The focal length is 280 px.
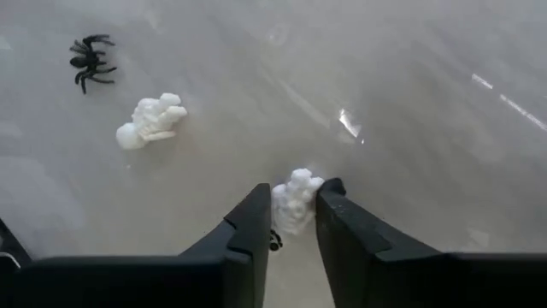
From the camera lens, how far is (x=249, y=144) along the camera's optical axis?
0.340 ft

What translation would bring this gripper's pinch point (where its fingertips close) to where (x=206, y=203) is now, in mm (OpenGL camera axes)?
(-38, -2, -6)

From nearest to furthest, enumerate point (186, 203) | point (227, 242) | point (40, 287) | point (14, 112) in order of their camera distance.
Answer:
1. point (40, 287)
2. point (227, 242)
3. point (186, 203)
4. point (14, 112)

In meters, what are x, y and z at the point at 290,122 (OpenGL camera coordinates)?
(0.006, 0.010, -0.096)

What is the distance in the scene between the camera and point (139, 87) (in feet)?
0.39

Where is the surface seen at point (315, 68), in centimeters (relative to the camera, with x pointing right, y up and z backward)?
(1.4, 2.8, -9.0)

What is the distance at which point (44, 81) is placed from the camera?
0.472 feet

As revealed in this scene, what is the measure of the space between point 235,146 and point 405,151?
0.193 ft

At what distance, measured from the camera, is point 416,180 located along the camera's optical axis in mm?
84

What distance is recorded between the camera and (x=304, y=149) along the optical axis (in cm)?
9.6

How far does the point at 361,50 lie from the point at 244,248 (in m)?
0.07

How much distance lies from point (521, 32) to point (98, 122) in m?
0.16

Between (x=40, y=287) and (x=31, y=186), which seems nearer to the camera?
(x=40, y=287)

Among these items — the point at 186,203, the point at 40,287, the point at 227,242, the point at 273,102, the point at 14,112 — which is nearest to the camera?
the point at 40,287

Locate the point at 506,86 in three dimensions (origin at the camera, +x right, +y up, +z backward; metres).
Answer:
(0.062, 0.017, -0.073)

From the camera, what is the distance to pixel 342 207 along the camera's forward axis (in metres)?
0.08

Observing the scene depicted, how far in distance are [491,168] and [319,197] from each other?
1.98 inches

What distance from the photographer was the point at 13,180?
17.0 cm

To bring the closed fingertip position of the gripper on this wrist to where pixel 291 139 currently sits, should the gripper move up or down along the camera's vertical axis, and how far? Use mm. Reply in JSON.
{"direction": "up", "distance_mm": 23}

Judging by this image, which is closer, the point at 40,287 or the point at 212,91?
the point at 40,287

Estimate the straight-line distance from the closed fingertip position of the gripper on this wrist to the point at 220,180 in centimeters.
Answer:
3.2

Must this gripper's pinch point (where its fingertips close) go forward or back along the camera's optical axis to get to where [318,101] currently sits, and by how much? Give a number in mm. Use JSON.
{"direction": "back", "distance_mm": 18}

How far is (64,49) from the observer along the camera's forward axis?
13.4 centimetres

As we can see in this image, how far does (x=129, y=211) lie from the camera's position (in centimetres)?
13.4

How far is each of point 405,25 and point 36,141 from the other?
19.0cm

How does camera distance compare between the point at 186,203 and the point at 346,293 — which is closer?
the point at 346,293
